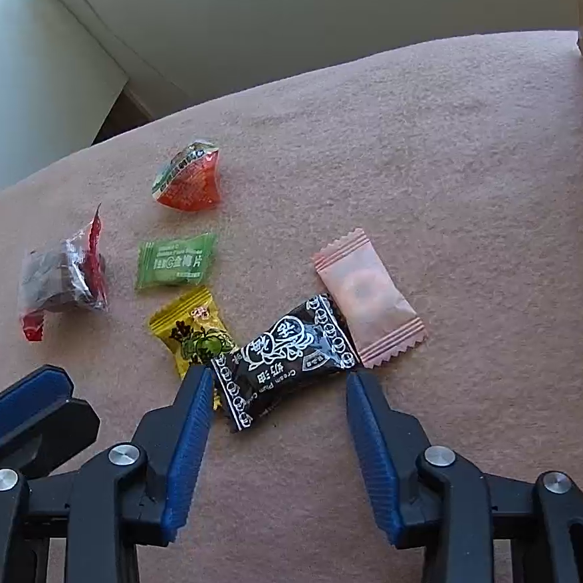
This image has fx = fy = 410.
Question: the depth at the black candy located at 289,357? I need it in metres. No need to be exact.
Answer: Looks like 0.13 metres.

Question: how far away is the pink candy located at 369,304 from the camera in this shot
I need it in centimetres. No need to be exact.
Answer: Estimated at 13 centimetres.

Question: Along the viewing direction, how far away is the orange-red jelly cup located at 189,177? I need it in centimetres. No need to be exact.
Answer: 19 centimetres, roughly.

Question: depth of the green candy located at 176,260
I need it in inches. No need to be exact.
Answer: About 7 inches.

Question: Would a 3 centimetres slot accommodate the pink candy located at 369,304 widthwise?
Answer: yes

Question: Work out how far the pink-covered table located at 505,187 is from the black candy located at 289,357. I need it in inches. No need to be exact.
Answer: They're about 4 inches apart.

